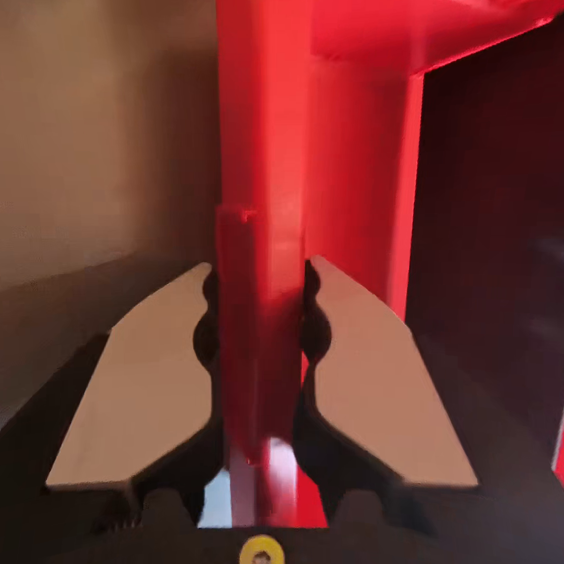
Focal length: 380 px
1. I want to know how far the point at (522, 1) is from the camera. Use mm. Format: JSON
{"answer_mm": 118}
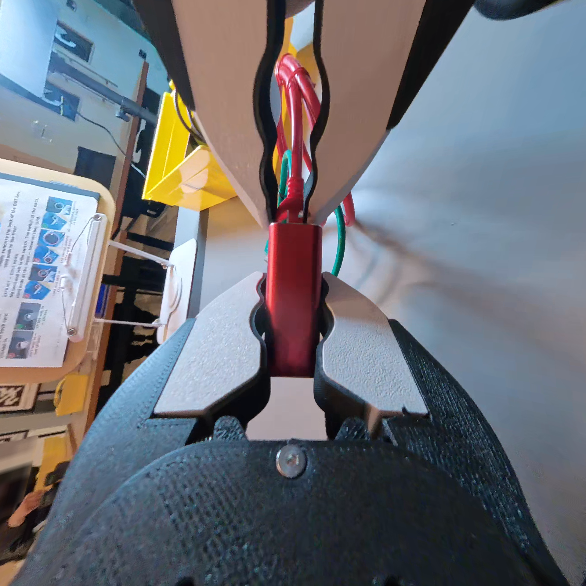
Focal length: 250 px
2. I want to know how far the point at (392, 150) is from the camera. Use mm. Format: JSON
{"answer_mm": 208}
